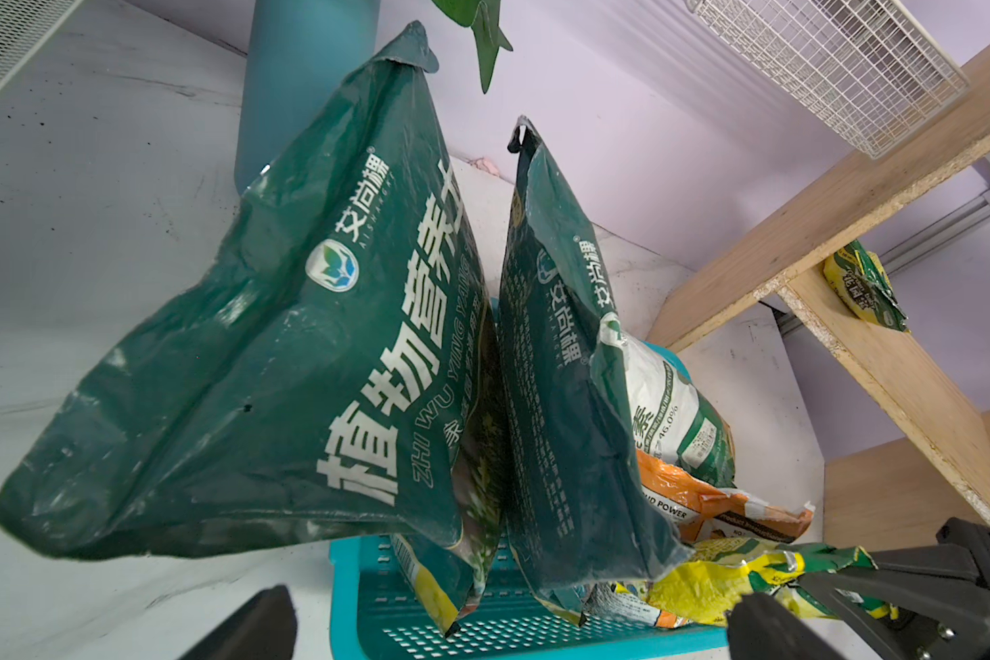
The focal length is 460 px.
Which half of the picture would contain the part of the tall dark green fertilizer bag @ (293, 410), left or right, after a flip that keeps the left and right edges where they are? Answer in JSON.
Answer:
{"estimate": "left"}
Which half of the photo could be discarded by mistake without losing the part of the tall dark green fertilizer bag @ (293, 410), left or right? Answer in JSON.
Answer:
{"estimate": "right"}
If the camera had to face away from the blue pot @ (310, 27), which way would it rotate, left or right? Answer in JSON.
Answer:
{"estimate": "right"}
